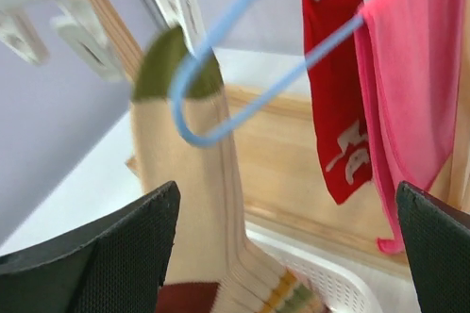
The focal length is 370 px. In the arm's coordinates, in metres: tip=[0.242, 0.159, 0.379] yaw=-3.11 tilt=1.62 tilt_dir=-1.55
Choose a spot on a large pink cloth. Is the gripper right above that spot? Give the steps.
Large pink cloth: pixel (424, 69)
Spot straight below the gripper: below the picture
Gap right in the picture: about 0.089 m
Gap up in the picture: about 0.137 m
Picture right, in the arm's axes = (cos(yaw), sin(yaw)) = (cos(-3.11), sin(-3.11)) = (-1.000, -0.032)
Picture up, in the arm's axes = (-sin(yaw), cos(yaw)) = (0.032, -1.000)
Move = gap right * picture right + gap up * picture up = 0.089 * (-1.000, -0.032) + 0.137 * (0.032, -1.000) = (-0.085, -0.140) m
Target = tip + move = (0.242, 0.159) + (-0.085, -0.140) = (0.157, 0.019) m
Length of the move = sqrt((-0.085)^2 + (-0.140)^2) = 0.164 m
Lined up (within 0.02 m)? 0.164 >= 0.02, so no
